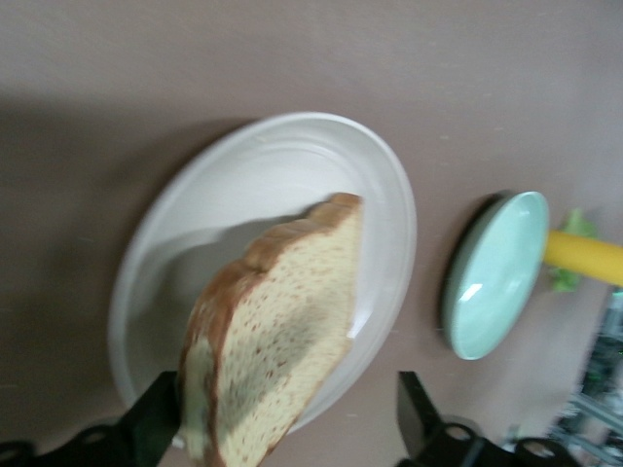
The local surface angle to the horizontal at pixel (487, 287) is 2°.
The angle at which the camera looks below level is 46°.
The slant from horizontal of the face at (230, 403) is 20°.
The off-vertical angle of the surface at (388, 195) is 49°.
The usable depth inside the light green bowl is 2.1 cm.
